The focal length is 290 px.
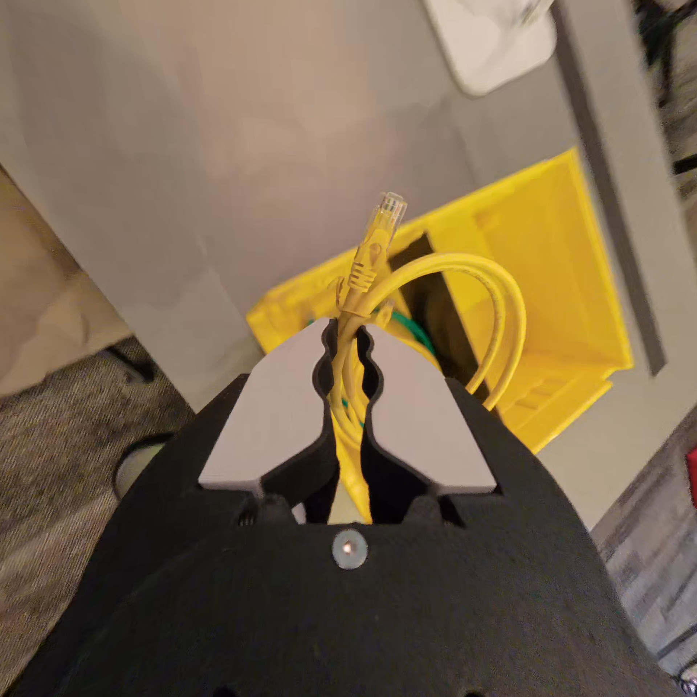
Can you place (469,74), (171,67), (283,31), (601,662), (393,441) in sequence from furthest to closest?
(469,74) → (283,31) → (171,67) → (393,441) → (601,662)

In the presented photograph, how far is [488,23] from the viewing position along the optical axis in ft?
1.079

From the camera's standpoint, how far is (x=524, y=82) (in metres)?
0.356

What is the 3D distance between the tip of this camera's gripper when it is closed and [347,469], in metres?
0.147

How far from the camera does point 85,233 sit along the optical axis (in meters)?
0.218

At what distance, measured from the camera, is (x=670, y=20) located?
1.195 metres

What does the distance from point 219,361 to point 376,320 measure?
0.523 feet

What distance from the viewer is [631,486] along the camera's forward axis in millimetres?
1668

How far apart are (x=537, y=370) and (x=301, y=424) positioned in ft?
1.108

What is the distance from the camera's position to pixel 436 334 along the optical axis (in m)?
0.282

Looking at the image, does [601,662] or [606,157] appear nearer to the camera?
[601,662]

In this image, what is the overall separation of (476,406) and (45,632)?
52.41 inches

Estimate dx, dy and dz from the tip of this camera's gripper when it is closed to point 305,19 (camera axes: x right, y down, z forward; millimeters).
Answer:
(-40, -288, 122)

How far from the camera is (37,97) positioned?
0.673ft

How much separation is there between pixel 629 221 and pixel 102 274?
2.149 feet

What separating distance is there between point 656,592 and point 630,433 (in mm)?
2448

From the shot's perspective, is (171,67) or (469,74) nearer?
(171,67)

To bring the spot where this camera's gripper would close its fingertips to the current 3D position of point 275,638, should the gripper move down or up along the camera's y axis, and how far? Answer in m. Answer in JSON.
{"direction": "down", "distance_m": 0.050}

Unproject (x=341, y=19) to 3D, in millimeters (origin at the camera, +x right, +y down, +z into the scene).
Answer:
(-7, -311, 276)

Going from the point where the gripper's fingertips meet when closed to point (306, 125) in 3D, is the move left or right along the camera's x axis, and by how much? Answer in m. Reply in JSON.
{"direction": "left", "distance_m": 0.039}

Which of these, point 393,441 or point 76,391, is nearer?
point 393,441

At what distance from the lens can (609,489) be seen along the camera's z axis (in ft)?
1.477

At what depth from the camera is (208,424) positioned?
0.076m

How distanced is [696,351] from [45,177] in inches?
35.20

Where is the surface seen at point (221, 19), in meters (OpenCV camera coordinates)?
(-0.105, -0.273, 0.242)

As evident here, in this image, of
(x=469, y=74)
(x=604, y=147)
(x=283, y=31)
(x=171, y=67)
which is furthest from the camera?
(x=604, y=147)

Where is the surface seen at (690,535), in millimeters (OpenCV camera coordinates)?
(2260, 1237, 1934)
